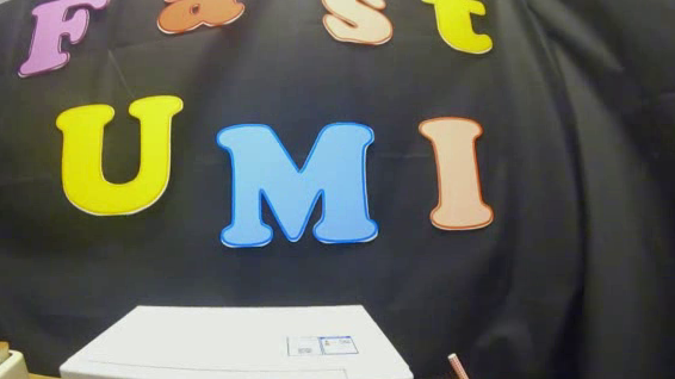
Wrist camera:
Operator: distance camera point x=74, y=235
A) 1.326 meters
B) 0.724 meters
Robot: B)
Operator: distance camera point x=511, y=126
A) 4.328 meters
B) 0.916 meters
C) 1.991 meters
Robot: B)
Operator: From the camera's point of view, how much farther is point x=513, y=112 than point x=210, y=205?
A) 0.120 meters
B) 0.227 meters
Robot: A)
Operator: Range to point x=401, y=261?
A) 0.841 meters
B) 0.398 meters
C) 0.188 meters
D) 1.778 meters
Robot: A)
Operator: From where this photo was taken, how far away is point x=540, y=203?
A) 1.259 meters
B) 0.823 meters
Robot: B)
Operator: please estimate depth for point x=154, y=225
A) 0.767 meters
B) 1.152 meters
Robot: A)
